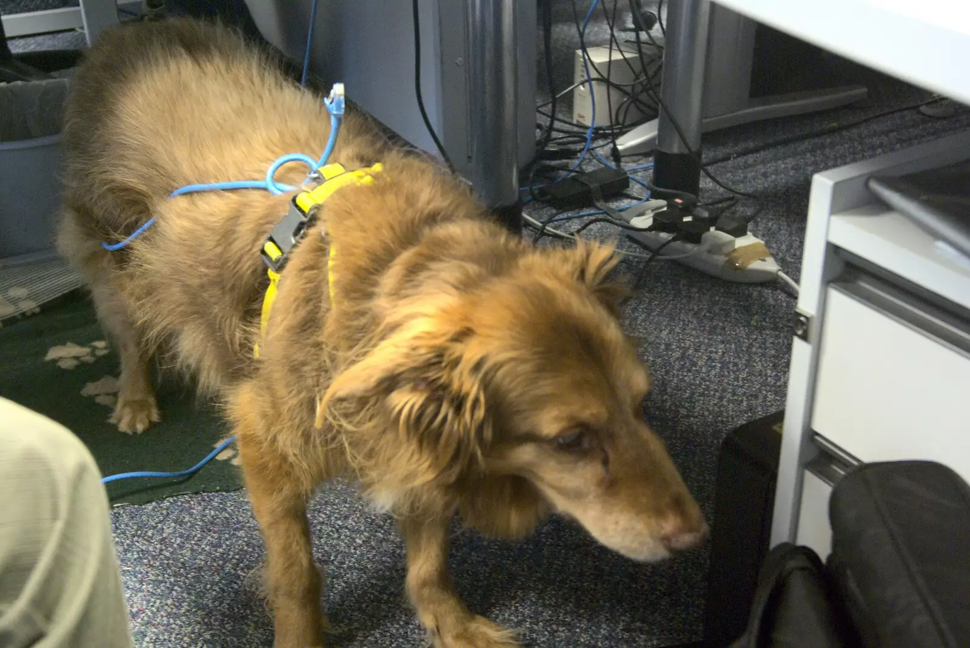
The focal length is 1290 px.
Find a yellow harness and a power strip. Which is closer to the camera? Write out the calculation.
Yellow harness: at (299, 229), depth ≈ 116.2 cm
Power strip: at (708, 250), depth ≈ 175.7 cm
Compare the depths: 116.2 < 175.7
Closer: yellow harness
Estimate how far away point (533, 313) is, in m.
1.053
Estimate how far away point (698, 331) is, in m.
1.650
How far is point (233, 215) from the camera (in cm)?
127.1
